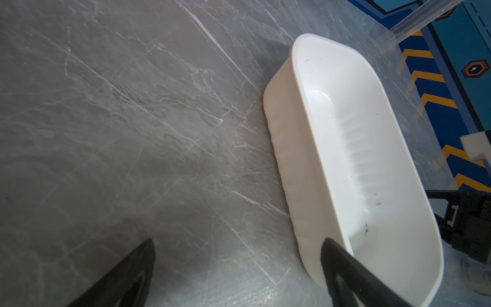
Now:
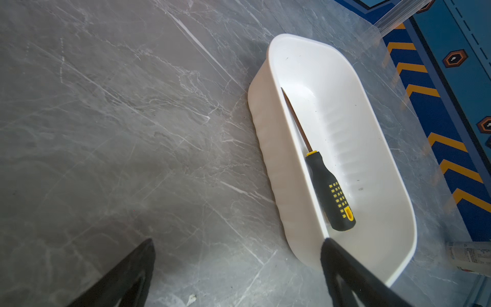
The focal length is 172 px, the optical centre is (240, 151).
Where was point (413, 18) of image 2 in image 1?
[431, 25]
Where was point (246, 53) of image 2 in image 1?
[262, 53]
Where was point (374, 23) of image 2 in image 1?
[390, 28]
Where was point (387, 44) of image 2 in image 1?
[402, 50]
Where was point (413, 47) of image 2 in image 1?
[431, 55]
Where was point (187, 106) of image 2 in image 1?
[199, 107]
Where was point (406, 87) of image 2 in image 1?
[421, 96]
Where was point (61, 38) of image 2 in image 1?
[68, 27]
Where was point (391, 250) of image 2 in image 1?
[415, 275]
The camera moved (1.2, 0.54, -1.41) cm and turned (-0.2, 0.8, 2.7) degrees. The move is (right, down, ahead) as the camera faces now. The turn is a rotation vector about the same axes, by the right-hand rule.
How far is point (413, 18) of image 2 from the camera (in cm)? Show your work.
Match in image 1: (431, 25)
Lens distortion: small, but non-square pixels can throw off triangulation
Estimated depth ≈ 57.4 cm
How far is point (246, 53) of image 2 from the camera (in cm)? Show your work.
Match in image 1: (262, 53)
Lens distortion: small, but non-square pixels can throw off triangulation
Estimated depth ≈ 24.6 cm
